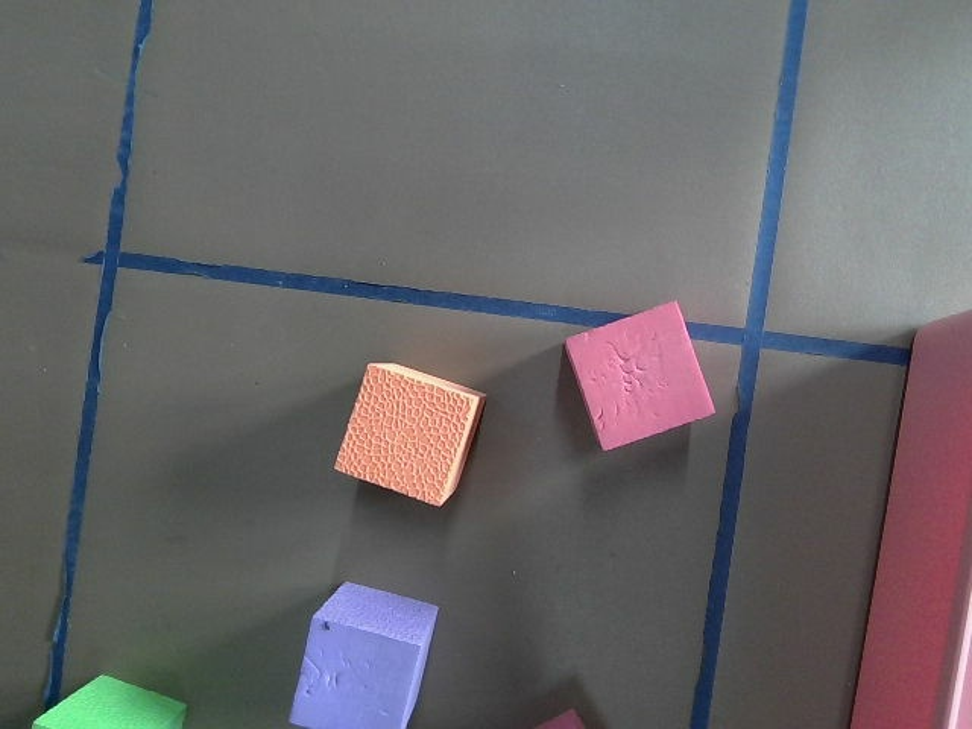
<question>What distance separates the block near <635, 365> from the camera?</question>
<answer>I'd estimate 35.7 cm.</answer>
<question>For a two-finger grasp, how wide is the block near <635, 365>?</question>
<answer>Just about 5.9 cm.</answer>
